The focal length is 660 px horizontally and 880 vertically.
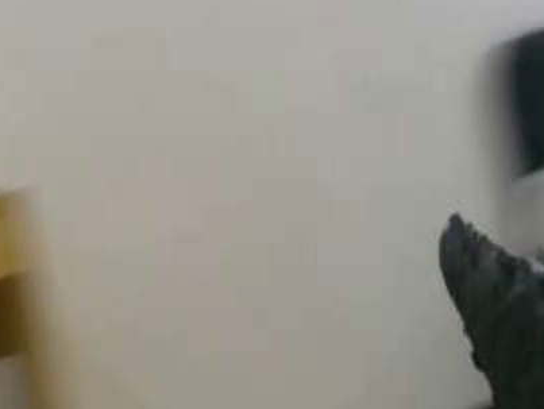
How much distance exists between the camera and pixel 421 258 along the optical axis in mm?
2163

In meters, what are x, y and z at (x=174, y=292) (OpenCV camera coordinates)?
(-0.255, 0.172, 1.707)

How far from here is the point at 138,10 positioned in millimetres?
1704

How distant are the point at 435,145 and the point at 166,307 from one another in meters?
1.016

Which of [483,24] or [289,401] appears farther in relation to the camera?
[483,24]

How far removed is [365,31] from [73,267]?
42.86 inches

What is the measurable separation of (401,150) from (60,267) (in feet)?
3.707

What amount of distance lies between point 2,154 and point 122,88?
34.3cm

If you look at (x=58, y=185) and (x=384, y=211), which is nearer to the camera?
(x=58, y=185)

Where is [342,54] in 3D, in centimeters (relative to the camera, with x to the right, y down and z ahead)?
(19.6, -33.6, 209.4)

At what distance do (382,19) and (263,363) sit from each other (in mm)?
912

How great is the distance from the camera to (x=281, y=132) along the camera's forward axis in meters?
1.940

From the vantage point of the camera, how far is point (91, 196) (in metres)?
1.595

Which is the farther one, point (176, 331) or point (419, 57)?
point (419, 57)

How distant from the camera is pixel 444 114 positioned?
7.511ft

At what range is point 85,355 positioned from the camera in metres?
1.560

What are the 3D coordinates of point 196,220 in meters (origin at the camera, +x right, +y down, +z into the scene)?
(-0.205, 0.033, 1.761)

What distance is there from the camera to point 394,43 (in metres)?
2.210

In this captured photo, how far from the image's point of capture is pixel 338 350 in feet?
6.420

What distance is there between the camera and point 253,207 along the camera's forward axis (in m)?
1.865

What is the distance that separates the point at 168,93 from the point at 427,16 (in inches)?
37.98
